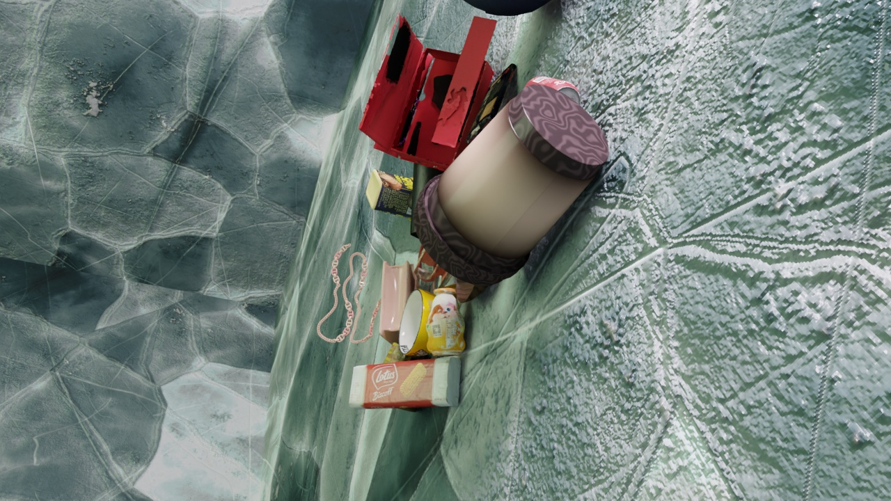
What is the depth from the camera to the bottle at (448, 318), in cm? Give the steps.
Edge pixels: (443, 287), (446, 355)
Real span across the line of sight: about 11.0 cm
Span in the image = sqrt((446 - 443)^2 + (355 - 287)^2) = 68 px
Focal length: about 640 px
Depth = focal length * real span / span in the image = 640 * 11.0 / 68 = 103.5 cm
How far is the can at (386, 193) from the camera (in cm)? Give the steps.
Edge pixels: (366, 188), (412, 199)
Real span across the line of sight: about 10.9 cm
Span in the image = sqrt((412 - 366)^2 + (199 - 188)^2) = 47 px
Depth = focal length * real span / span in the image = 640 * 10.9 / 47 = 148.4 cm
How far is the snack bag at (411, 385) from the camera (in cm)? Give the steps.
Edge pixels: (350, 386), (459, 381)
Real span across the line of sight: about 18.4 cm
Span in the image = sqrt((459 - 350)^2 + (386 - 381)^2) = 109 px
Depth = focal length * real span / span in the image = 640 * 18.4 / 109 = 108.0 cm
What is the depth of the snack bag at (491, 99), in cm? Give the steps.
Edge pixels: (516, 65), (467, 143)
Real span across the line of sight: about 15.5 cm
Span in the image = sqrt((516 - 467)^2 + (143 - 65)^2) = 92 px
Depth = focal length * real span / span in the image = 640 * 15.5 / 92 = 107.8 cm
